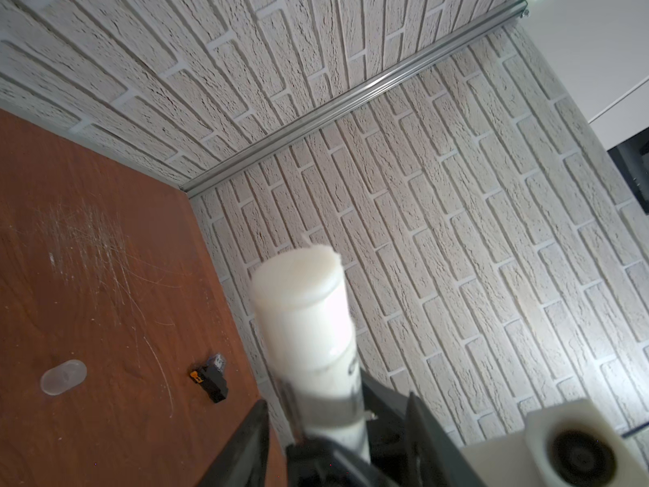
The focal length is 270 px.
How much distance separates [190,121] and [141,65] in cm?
13.6

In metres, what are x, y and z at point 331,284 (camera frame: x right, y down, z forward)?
(0.002, 0.009, 0.063)

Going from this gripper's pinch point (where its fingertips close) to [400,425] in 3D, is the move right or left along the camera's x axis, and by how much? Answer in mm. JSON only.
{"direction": "right", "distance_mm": 27}

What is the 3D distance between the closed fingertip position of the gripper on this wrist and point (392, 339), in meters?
0.59

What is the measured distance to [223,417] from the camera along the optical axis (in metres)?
0.49

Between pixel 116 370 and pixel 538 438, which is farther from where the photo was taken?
pixel 116 370

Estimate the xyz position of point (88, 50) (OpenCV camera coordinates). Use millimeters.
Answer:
(-325, -249, 408)

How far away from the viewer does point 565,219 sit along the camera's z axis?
1.928 ft

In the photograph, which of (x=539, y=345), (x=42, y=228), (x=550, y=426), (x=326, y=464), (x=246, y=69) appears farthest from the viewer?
(x=539, y=345)

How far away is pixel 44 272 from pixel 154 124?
1.086 feet

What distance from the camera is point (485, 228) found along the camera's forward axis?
2.037 feet

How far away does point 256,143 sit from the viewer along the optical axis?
2.413 feet

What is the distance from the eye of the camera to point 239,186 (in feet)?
2.49

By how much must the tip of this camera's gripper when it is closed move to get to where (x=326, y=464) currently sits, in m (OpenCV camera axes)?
(-0.004, 0.003, -0.018)

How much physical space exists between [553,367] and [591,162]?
0.44m

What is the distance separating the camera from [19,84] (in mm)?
406

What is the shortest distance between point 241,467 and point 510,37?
926 mm

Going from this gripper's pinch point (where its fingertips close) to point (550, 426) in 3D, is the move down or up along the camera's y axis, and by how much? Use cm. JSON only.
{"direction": "down", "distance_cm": 1.9}

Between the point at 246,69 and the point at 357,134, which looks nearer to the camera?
the point at 246,69

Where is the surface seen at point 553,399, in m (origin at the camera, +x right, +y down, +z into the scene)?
(0.505, 0.321, 0.563)

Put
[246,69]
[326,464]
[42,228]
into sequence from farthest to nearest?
[246,69] → [42,228] → [326,464]

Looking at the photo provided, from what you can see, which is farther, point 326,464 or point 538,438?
point 538,438

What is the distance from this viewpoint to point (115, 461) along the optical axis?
311 millimetres

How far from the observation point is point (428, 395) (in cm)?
61.5

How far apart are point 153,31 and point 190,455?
57.6cm

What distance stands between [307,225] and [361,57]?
378mm

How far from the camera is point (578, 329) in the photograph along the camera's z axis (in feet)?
1.85
